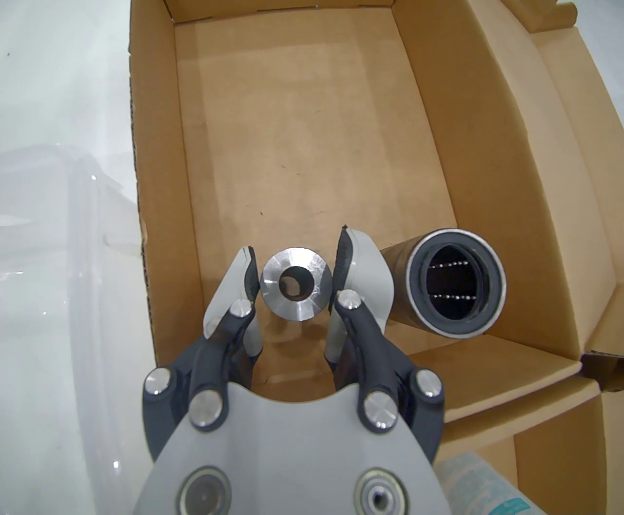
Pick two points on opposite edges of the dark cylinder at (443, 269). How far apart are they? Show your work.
Real span: about 5.0 cm
Edges: (439, 229), (452, 337)
Span in pixels = sqrt((452 - 439)^2 + (337 - 229)^2) = 109 px
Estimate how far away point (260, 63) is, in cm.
19.0
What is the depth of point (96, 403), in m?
0.156
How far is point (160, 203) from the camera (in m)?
0.126
